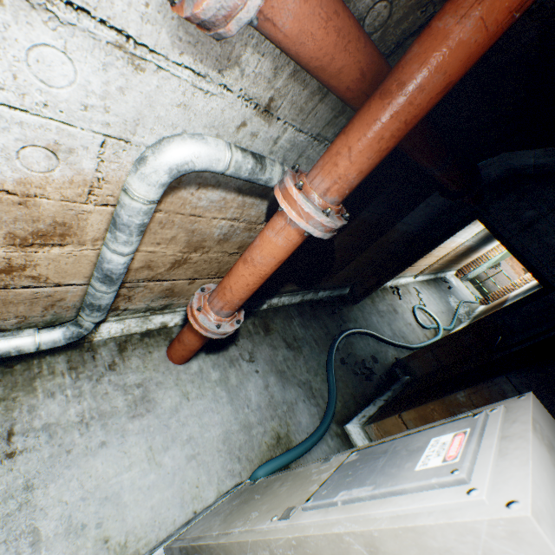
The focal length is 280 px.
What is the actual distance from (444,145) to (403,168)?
38 centimetres

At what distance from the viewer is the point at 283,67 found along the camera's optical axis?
1104 millimetres

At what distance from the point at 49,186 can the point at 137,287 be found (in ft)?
3.07

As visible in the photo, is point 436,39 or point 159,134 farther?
point 159,134

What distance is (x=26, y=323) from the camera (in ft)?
5.50

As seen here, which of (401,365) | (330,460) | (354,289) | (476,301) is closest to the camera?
(330,460)

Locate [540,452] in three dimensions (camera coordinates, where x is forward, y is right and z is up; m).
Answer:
(0.64, 0.61, -0.40)

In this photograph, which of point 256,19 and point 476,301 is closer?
point 256,19

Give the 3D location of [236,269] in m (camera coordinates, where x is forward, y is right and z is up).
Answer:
(1.66, -0.25, 0.05)

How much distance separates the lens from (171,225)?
1553 millimetres

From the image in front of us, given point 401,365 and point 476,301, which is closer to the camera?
point 401,365

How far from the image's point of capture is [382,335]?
4746 mm

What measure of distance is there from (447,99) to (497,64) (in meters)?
0.26

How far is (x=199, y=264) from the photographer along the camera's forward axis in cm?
202

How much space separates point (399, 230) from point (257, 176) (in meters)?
2.78

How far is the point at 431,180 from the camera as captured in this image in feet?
8.87

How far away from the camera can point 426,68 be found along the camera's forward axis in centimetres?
94

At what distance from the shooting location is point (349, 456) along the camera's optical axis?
44.7 inches

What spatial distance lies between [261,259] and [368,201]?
1416 millimetres

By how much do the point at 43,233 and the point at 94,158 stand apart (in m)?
0.45

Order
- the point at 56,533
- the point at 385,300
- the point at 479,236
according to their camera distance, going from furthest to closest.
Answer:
the point at 479,236, the point at 385,300, the point at 56,533

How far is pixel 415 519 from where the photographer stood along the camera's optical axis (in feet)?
1.96

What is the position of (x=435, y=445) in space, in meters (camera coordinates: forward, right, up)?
(0.82, 0.47, -0.49)
